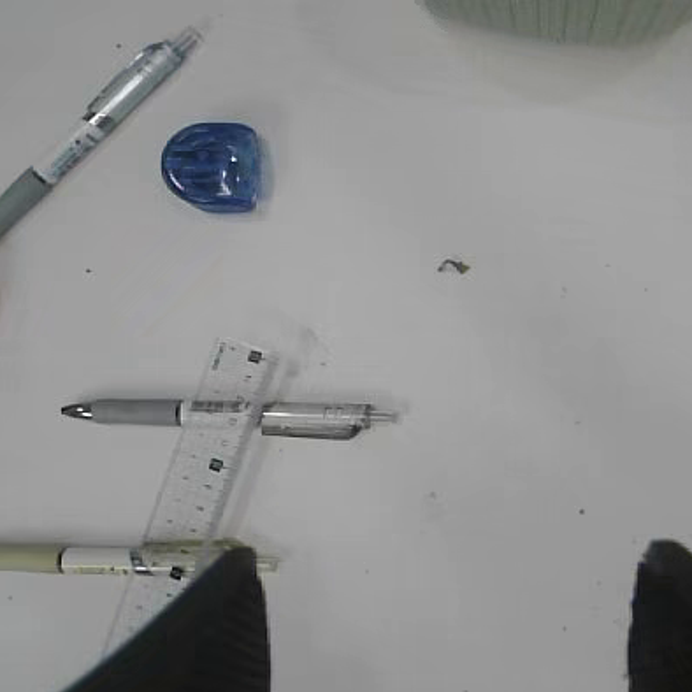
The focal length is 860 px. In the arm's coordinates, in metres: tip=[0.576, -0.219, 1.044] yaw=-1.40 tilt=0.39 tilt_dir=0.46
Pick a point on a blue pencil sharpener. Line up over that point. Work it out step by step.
Blue pencil sharpener: at (211, 162)
Going straight down, the gripper lands at: (500, 415)
Error right in the picture: about -0.125 m
Error up in the picture: about 0.110 m
Picture right, in the arm's axes = (cos(yaw), sin(yaw)) = (cos(-1.40), sin(-1.40)) = (0.170, -0.985)
Picture up, in the arm's axes = (-sin(yaw), cos(yaw)) = (0.985, 0.170)
Move = error right * picture right + error up * picture up = -0.125 * (0.170, -0.985) + 0.110 * (0.985, 0.170) = (0.087, 0.142) m
New position = tip + move = (0.576, -0.219) + (0.087, 0.142) = (0.663, -0.077) m
Length of the move = sqrt(0.087^2 + 0.142^2) = 0.167 m
Lined up before the move (within 0.02 m)? 0.167 >= 0.02, so no
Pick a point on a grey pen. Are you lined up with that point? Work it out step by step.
Grey pen: at (157, 60)
Going straight down, the gripper lands at: (500, 415)
Error right in the picture: about -0.153 m
Error up in the picture: about 0.158 m
Picture right, in the arm's axes = (cos(yaw), sin(yaw)) = (cos(-1.40), sin(-1.40)) = (0.170, -0.985)
Picture up, in the arm's axes = (-sin(yaw), cos(yaw)) = (0.985, 0.170)
Move = error right * picture right + error up * picture up = -0.153 * (0.170, -0.985) + 0.158 * (0.985, 0.170) = (0.130, 0.178) m
New position = tip + move = (0.576, -0.219) + (0.130, 0.178) = (0.706, -0.041) m
Length of the move = sqrt(0.130^2 + 0.178^2) = 0.220 m
Lined up (within 0.02 m)? 0.220 >= 0.02, so no
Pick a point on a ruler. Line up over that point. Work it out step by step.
Ruler: at (208, 457)
Going straight down, the gripper lands at: (500, 415)
Error right in the picture: about -0.127 m
Error up in the picture: about -0.018 m
Picture right, in the arm's axes = (cos(yaw), sin(yaw)) = (cos(-1.40), sin(-1.40)) = (0.170, -0.985)
Picture up, in the arm's axes = (-sin(yaw), cos(yaw)) = (0.985, 0.170)
Move = error right * picture right + error up * picture up = -0.127 * (0.170, -0.985) + (-0.018) * (0.985, 0.170) = (-0.039, 0.122) m
New position = tip + move = (0.576, -0.219) + (-0.039, 0.122) = (0.537, -0.097) m
Length of the move = sqrt((-0.039)^2 + 0.122^2) = 0.128 m
Lined up before the move (within 0.02 m)? 0.128 >= 0.02, so no
